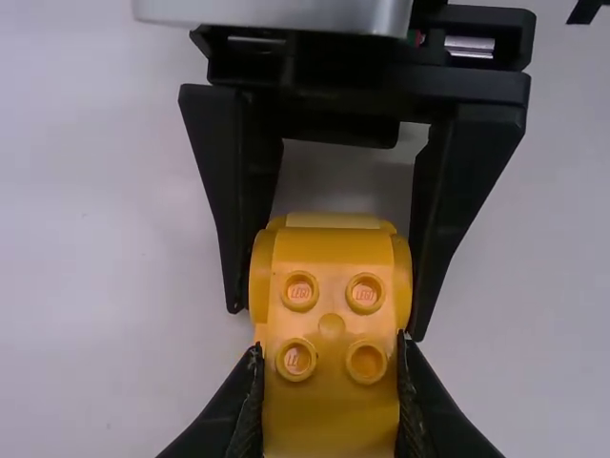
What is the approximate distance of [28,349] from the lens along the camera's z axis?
14.5 centimetres

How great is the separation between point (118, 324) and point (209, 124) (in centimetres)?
9.2

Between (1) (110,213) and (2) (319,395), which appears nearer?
(2) (319,395)

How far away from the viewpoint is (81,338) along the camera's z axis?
14.6 centimetres

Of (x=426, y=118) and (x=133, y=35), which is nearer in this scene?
(x=426, y=118)

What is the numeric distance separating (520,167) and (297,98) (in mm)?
121

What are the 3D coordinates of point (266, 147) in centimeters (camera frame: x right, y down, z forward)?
(-1.8, -3.2, 14.0)

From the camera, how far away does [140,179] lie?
17.4 centimetres

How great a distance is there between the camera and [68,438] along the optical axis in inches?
5.22

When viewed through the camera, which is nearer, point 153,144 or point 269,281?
point 269,281

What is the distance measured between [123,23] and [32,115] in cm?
7.6

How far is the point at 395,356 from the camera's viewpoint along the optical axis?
0.09 m

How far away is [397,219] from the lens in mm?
166

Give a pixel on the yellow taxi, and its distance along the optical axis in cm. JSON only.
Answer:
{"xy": [332, 329], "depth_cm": 9.1}

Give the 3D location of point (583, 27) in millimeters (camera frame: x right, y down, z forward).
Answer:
(155, -118, 212)

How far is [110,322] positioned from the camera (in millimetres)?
149

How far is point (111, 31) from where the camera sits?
213mm

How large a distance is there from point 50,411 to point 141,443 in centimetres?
3.7
